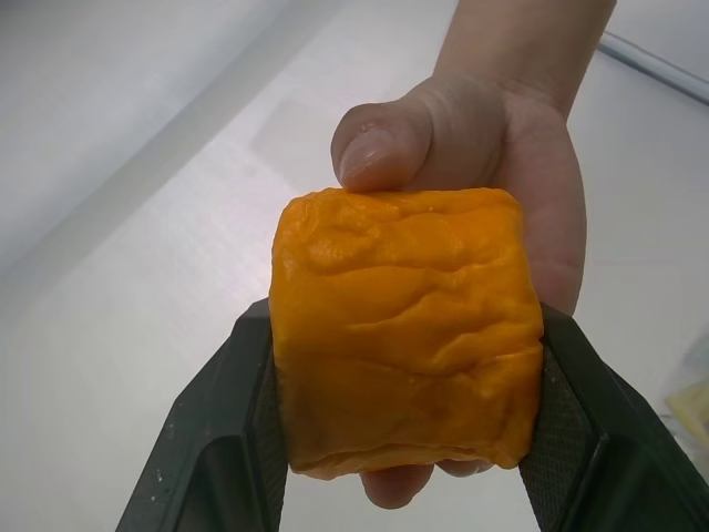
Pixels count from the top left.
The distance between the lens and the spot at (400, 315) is 3 inches.
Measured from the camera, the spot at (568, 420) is 3 inches away.
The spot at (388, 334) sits 3 inches from the camera.
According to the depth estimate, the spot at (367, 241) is 3 inches from the camera.
